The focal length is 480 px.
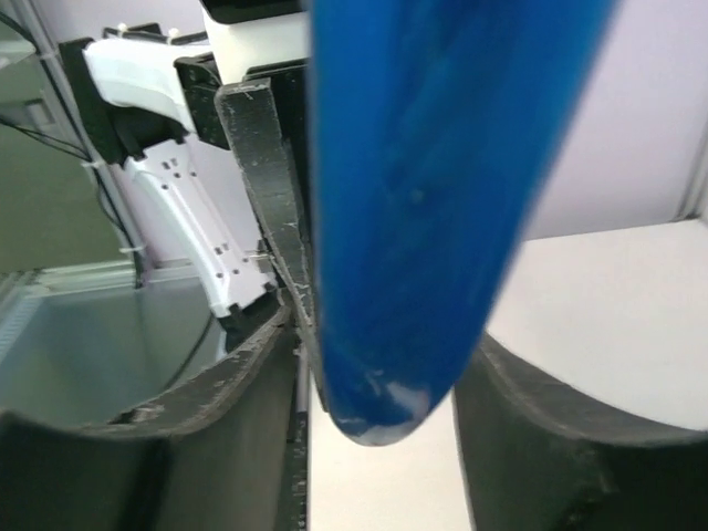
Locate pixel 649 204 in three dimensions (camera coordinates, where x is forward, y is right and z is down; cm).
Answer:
(87.5, 56.3, -11.7)

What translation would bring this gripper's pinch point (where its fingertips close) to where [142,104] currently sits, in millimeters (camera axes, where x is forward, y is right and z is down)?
(272, -190, -157)

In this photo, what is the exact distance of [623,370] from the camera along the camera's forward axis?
592mm

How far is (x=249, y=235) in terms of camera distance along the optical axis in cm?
84.9

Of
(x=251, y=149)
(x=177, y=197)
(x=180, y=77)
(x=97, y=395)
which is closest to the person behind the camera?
(x=251, y=149)

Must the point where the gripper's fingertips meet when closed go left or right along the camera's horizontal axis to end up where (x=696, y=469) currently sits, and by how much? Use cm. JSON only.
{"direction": "right", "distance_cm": 2.0}

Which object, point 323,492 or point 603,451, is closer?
point 603,451

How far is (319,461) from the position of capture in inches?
21.44

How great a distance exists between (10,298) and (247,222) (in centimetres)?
43.3

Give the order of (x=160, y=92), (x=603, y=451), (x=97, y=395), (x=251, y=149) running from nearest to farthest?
(x=603, y=451)
(x=251, y=149)
(x=160, y=92)
(x=97, y=395)

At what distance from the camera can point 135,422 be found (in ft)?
0.227

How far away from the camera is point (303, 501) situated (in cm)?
51.0

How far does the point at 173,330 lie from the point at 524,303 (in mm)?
540

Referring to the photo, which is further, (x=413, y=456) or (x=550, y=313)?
(x=550, y=313)

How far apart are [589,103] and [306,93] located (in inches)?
28.44

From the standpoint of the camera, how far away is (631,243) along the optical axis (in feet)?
2.602

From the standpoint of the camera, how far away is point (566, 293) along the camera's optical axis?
71.6 cm

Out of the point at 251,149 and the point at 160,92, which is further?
the point at 160,92

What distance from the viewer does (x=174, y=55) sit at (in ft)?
1.203

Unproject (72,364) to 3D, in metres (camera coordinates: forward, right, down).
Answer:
(0.712, -0.409, 0.144)

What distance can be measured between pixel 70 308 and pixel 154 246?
0.167m

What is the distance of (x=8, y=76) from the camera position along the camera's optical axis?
66.4cm

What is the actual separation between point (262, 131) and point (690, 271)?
789 millimetres

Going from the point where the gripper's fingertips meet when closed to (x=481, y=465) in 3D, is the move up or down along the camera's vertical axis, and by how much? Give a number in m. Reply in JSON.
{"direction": "down", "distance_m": 0.021}

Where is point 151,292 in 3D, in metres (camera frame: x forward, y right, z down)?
(0.832, -0.346, 0.046)

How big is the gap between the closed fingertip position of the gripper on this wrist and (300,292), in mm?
38

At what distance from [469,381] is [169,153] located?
0.488 metres
